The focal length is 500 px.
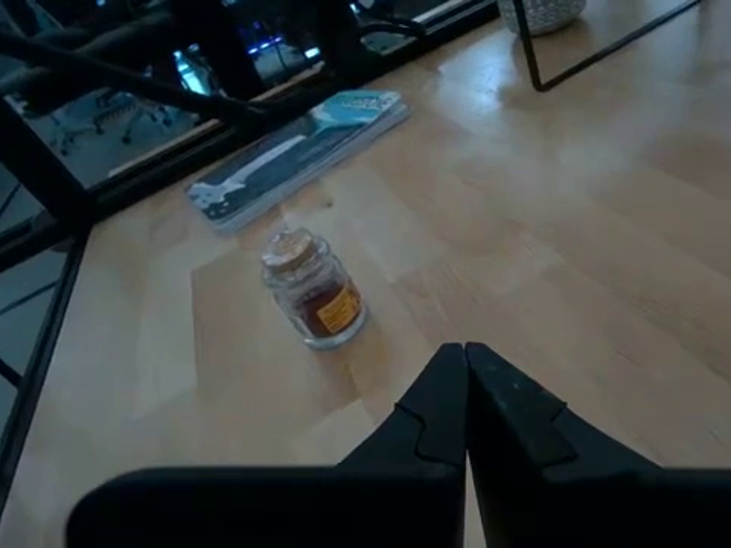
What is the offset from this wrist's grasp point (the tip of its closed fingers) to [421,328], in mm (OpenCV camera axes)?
(8, 10, 156)

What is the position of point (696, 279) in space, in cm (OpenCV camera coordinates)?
(15.3, 0.2, 21.3)

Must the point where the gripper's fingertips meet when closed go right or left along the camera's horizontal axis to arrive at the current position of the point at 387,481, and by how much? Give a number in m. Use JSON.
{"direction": "left", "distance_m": 0.020}

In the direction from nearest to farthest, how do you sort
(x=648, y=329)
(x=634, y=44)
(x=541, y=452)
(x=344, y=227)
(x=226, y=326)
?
(x=541, y=452) < (x=648, y=329) < (x=226, y=326) < (x=344, y=227) < (x=634, y=44)

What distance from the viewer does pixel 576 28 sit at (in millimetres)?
491

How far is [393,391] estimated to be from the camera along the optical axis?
23.9 centimetres

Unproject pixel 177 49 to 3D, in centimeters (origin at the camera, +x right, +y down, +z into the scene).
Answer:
(-33.5, -40.4, 92.4)

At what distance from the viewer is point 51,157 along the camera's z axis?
56.1 cm

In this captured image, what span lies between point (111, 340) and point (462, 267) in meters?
0.269

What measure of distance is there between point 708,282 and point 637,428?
3.28 inches

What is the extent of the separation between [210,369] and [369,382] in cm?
11.3

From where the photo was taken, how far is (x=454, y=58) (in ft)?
1.835

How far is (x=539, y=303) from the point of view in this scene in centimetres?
24.1

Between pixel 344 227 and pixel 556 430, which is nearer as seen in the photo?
pixel 556 430

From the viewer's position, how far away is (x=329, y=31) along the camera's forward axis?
0.577m

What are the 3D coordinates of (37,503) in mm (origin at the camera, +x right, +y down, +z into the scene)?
(-176, 124, 284)

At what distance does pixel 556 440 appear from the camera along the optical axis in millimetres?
60

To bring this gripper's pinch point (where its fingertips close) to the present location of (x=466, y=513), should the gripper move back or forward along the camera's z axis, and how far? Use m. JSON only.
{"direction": "forward", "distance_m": 0.073}

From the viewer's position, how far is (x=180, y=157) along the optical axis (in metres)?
0.605

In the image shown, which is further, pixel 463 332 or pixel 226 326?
pixel 226 326

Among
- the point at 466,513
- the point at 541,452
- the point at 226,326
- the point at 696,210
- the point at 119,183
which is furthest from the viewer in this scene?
the point at 119,183

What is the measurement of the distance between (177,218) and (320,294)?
12.13 inches

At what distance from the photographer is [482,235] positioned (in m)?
0.301

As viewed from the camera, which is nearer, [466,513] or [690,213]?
[466,513]

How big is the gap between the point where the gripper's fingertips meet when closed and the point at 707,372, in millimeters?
135

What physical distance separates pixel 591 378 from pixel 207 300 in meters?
0.273

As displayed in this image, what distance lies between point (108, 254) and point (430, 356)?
398 mm
